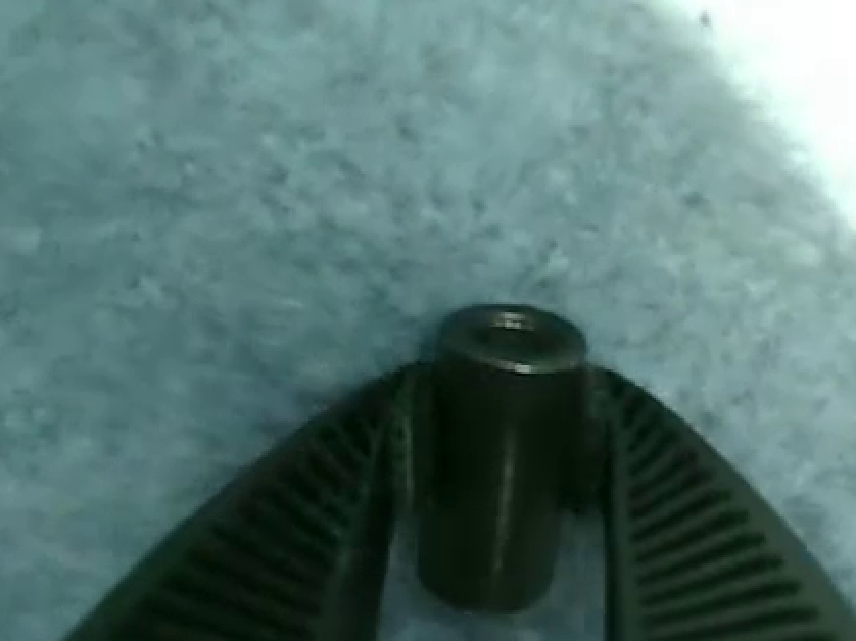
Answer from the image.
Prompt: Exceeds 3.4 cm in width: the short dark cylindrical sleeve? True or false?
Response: False.

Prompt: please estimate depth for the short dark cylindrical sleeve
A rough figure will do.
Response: Seen from the camera, the short dark cylindrical sleeve lies at a depth of 10 cm.

